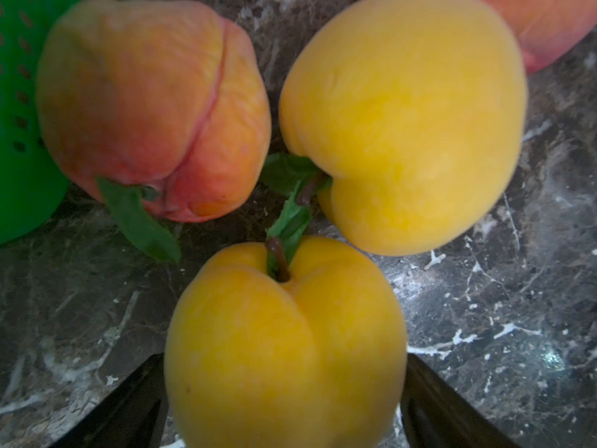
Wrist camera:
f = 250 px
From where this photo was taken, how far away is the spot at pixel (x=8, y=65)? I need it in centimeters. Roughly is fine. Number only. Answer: 6
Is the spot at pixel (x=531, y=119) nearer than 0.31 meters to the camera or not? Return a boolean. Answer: true
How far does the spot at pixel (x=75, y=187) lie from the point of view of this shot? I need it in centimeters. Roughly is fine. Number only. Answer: 11
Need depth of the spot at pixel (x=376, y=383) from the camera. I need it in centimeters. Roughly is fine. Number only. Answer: 7
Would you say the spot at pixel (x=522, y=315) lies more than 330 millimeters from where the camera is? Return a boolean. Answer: false
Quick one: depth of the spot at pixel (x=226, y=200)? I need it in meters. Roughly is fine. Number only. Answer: 0.08
